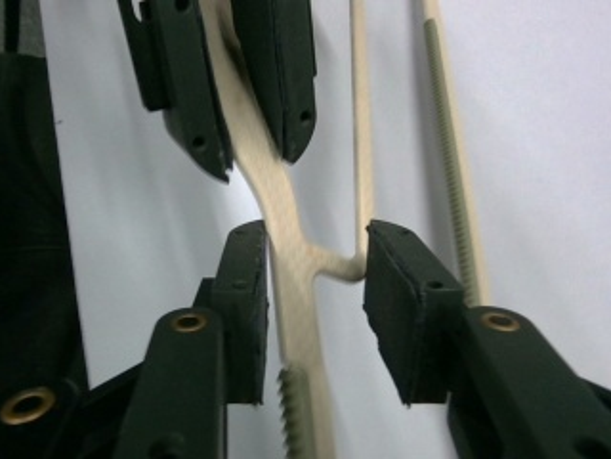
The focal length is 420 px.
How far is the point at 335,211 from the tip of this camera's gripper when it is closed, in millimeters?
51

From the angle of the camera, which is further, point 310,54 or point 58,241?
point 58,241

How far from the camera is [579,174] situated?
0.200 m

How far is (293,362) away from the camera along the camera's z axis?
0.267 ft

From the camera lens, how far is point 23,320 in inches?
8.19

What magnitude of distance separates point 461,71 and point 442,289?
17.5 centimetres

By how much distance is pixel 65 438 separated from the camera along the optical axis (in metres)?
0.050

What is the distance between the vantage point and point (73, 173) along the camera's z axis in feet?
0.468

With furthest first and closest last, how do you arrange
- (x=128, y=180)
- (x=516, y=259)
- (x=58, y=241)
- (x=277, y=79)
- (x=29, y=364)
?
(x=58, y=241)
(x=29, y=364)
(x=516, y=259)
(x=128, y=180)
(x=277, y=79)

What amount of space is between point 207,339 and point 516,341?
1.88 inches

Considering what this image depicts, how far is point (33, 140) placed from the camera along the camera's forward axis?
251mm

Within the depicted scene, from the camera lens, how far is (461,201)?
0.562ft

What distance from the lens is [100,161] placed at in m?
0.147

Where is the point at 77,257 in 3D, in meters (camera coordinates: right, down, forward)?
(-0.075, 0.009, 0.131)

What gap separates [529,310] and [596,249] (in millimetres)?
49

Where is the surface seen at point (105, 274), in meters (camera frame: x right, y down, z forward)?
(-0.065, 0.015, 0.131)

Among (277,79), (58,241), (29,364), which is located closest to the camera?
(277,79)

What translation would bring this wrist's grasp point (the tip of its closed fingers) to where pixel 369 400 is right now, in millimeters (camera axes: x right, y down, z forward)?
(18, 48, 21)

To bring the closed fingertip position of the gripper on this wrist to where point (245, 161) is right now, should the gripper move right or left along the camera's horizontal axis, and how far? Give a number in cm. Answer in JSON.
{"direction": "left", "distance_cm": 1.7}

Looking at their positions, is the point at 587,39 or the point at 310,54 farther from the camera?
the point at 587,39

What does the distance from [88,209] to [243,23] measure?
8.4 centimetres

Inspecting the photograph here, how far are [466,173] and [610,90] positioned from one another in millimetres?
121

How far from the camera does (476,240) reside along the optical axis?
16.6cm

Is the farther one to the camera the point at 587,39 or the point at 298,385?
the point at 587,39

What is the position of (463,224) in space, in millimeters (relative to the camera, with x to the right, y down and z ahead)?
(62, -2, 167)

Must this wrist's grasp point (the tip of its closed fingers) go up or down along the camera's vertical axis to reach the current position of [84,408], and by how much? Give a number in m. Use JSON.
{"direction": "down", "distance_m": 0.019}

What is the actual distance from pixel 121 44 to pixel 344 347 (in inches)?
6.04
